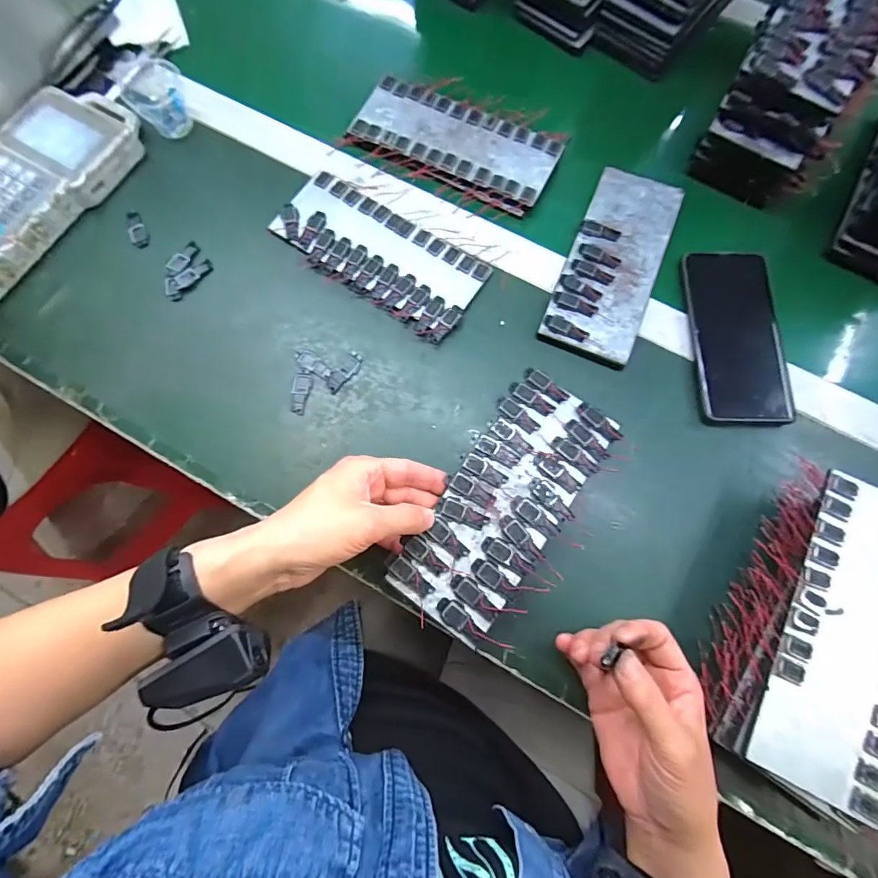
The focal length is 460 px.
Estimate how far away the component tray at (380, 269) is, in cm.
43.5
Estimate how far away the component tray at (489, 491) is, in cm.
34.7
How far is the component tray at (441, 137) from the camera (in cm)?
46.0
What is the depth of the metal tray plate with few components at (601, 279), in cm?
42.9
